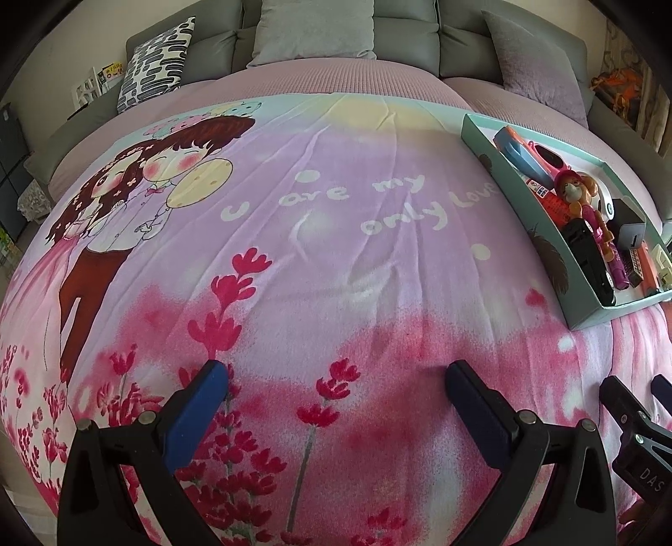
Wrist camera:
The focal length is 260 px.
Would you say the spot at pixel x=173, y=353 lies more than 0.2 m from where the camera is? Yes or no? no
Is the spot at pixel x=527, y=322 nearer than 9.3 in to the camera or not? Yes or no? yes
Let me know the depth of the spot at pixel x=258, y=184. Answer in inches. approximately 7.0 in
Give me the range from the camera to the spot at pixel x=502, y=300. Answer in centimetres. approximately 12.0 cm
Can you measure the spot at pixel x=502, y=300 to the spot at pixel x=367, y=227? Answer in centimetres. approximately 8.9 cm
